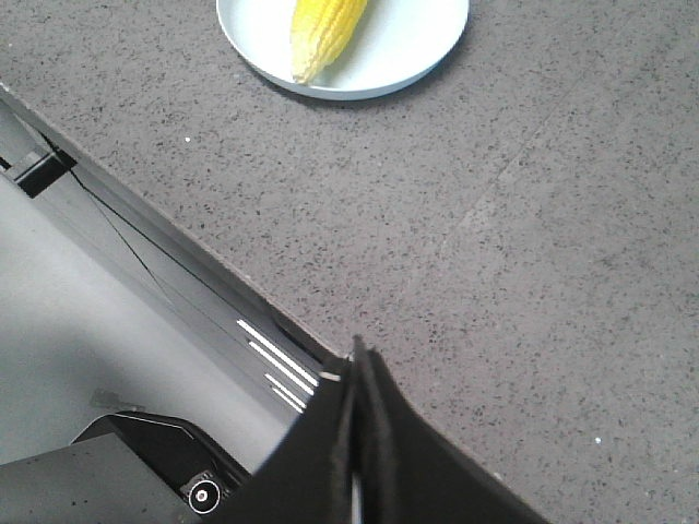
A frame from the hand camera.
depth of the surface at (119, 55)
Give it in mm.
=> 393 mm.
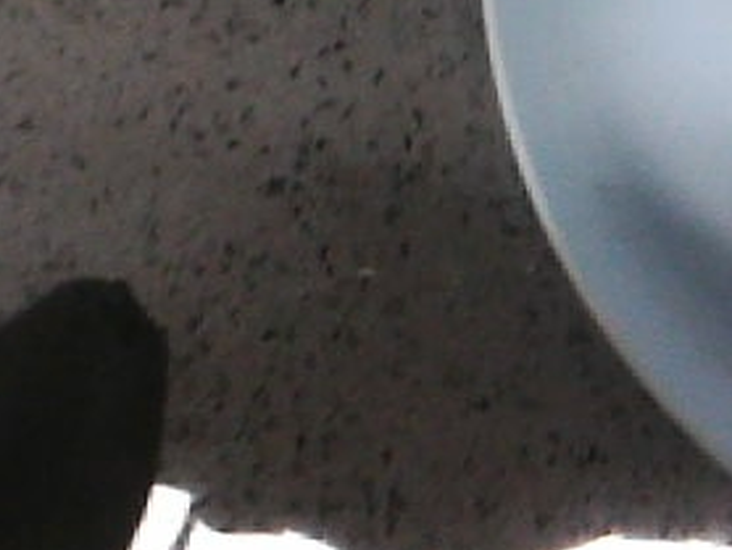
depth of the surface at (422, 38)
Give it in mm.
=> 196 mm.
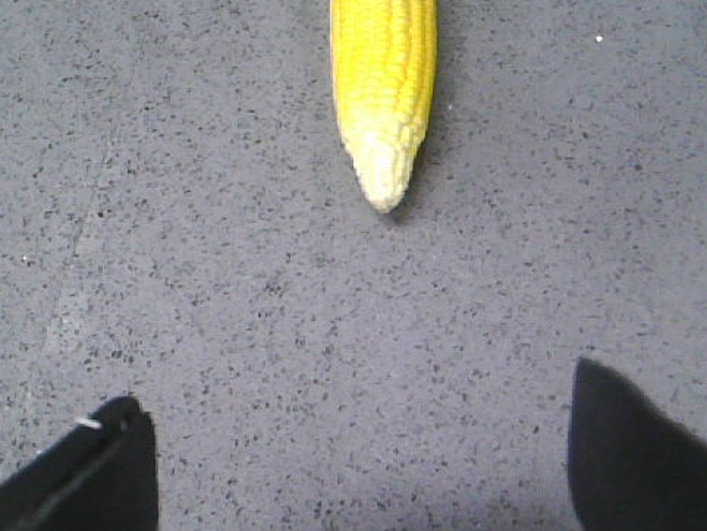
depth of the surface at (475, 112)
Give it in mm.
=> 337 mm.
